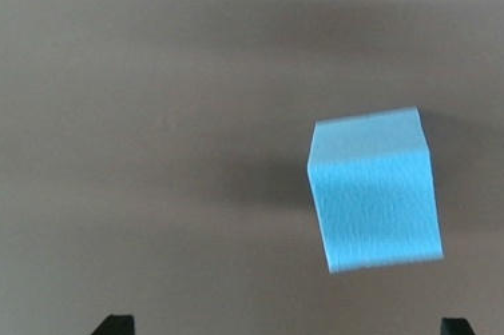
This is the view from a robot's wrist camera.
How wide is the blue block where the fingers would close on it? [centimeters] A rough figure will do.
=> Just about 5 cm.
